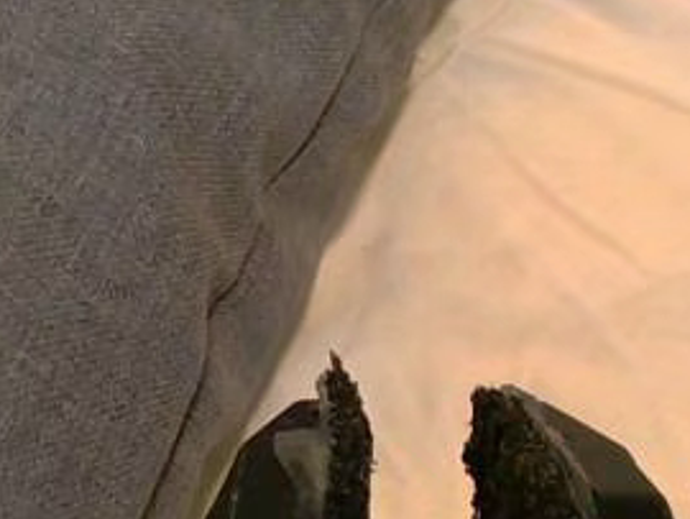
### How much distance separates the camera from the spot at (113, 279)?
16.0 centimeters

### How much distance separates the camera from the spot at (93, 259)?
15.9 centimeters

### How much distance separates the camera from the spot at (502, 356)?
23.3 centimeters

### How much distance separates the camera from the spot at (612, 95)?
27.0 centimeters

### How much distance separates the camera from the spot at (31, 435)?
14.8 centimeters

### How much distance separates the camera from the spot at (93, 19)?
16.7 centimeters

